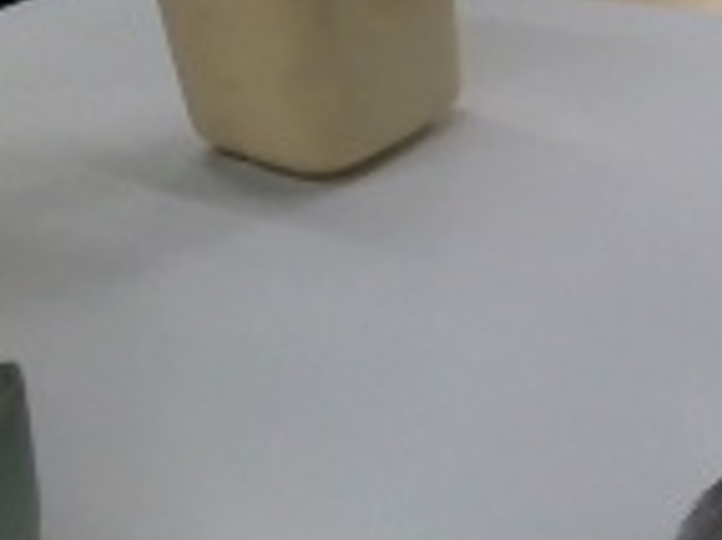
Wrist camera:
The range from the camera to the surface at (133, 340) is 30.9 centimetres.
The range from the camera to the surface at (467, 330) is 28.4 centimetres.
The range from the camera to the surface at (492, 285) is 30.2 centimetres.
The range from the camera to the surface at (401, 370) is 27.4 centimetres.
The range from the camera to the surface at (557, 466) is 23.3 centimetres.
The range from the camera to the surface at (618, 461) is 23.0 centimetres.
